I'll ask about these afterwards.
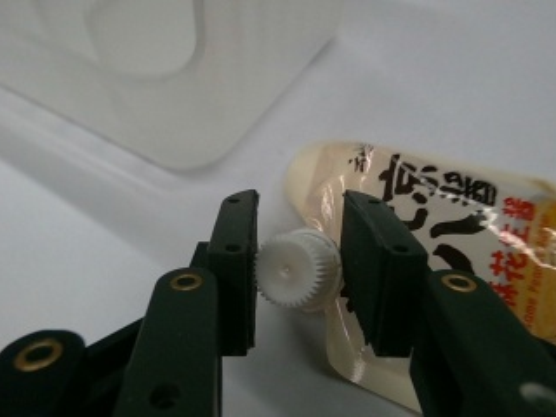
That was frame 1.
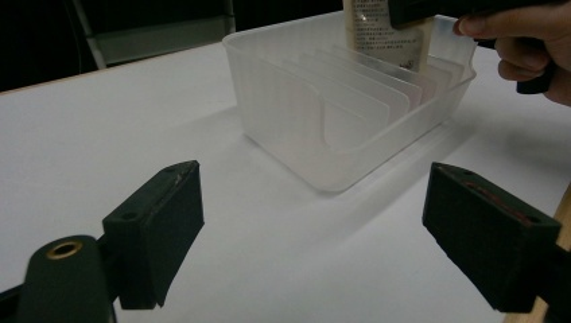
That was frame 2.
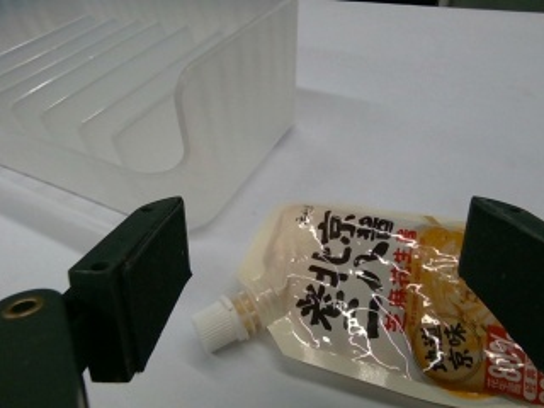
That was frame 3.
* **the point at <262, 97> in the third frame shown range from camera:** 8.2 inches.
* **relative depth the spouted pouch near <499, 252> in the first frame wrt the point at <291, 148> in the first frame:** -1.8 inches.
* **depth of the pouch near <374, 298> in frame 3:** 6.1 inches.
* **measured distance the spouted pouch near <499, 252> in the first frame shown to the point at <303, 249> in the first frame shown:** 2.5 inches.
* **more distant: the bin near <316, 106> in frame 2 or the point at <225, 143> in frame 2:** The point at <225, 143> in frame 2.
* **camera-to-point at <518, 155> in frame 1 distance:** 6.0 inches.
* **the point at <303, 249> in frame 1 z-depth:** 3.5 inches.
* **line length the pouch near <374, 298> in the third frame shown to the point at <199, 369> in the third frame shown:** 3.2 inches.
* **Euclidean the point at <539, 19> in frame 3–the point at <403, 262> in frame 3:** 13.7 inches.
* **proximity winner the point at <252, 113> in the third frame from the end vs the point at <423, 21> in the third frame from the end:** The point at <252, 113> in the third frame from the end.
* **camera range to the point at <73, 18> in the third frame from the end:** 4.5 inches.
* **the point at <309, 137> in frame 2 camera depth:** 8.3 inches.
